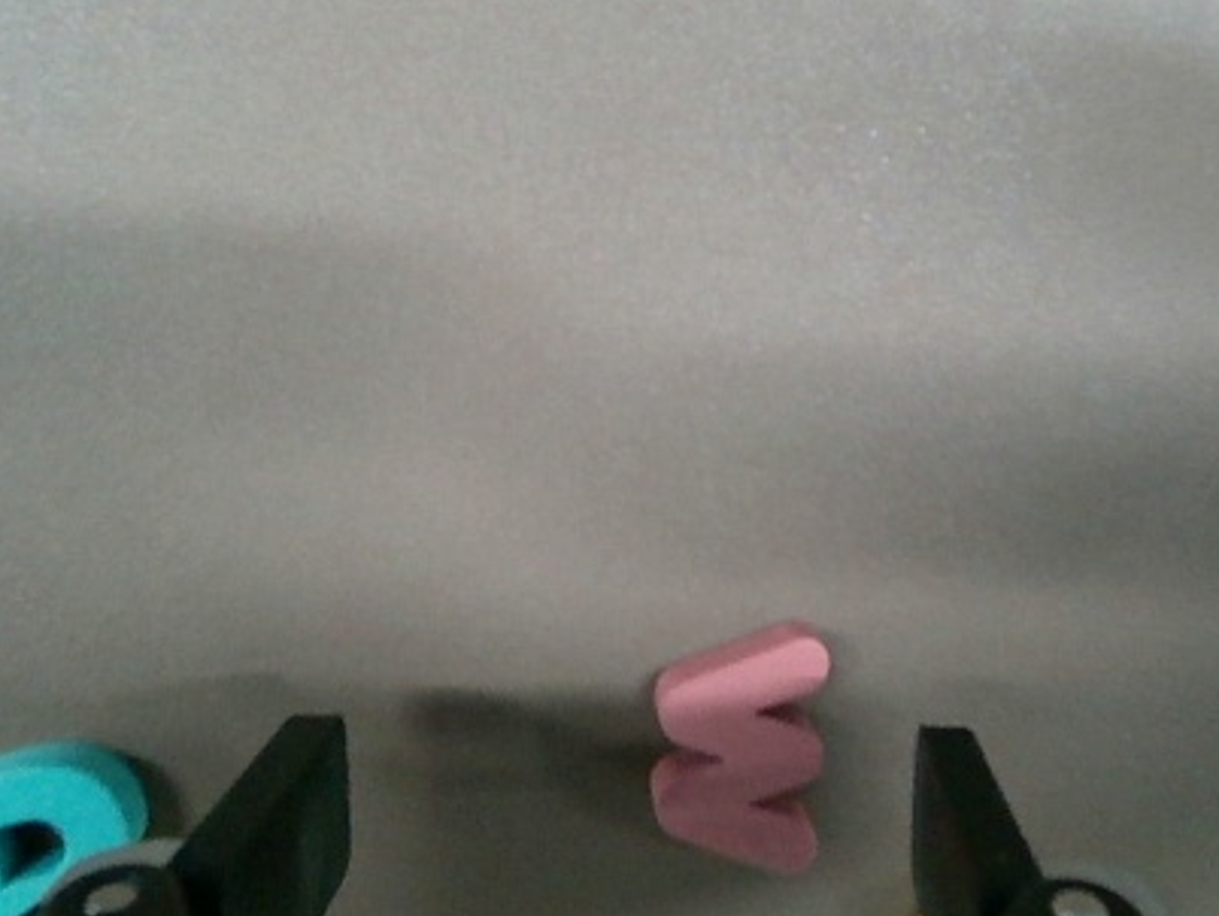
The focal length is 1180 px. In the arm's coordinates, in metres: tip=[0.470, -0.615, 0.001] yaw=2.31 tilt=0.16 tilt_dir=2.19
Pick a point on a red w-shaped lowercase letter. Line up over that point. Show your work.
Red w-shaped lowercase letter: pixel (747, 747)
Where the gripper would land: (624, 773)
Gap right in the picture: about 0.017 m
Gap up in the picture: about 0.006 m
Picture right, in the arm's axes = (cos(yaw), sin(yaw)) = (cos(2.31), sin(2.31)) = (-0.674, 0.739)
Picture up, in the arm's axes = (-sin(yaw), cos(yaw)) = (-0.739, -0.674)
Move = gap right * picture right + gap up * picture up = 0.017 * (-0.674, 0.739) + 0.006 * (-0.739, -0.674) = (-0.016, 0.009) m
Target = tip + move = (0.470, -0.615) + (-0.016, 0.009) = (0.454, -0.606) m
Distance to move = sqrt((-0.016)^2 + 0.009^2) = 0.018 m
Lined up before moving (within 0.02 m)? 0.018 < 0.02, so yes
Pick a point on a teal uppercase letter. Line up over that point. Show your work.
Teal uppercase letter: pixel (22, 832)
Where the gripper would land: (624, 773)
Gap right in the picture: about -0.082 m
Gap up in the picture: about 0.000 m
Picture right, in the arm's axes = (cos(yaw), sin(yaw)) = (cos(2.31), sin(2.31)) = (-0.674, 0.739)
Picture up, in the arm's axes = (-sin(yaw), cos(yaw)) = (-0.739, -0.674)
Move = gap right * picture right + gap up * picture up = -0.082 * (-0.674, 0.739) + 0.000 * (-0.739, -0.674) = (0.055, -0.061) m
Target = tip + move = (0.470, -0.615) + (0.055, -0.061) = (0.525, -0.676) m
Distance to move = sqrt(0.055^2 + (-0.061)^2) = 0.082 m
Lined up before moving (within 0.02 m)? 0.082 >= 0.02, so no
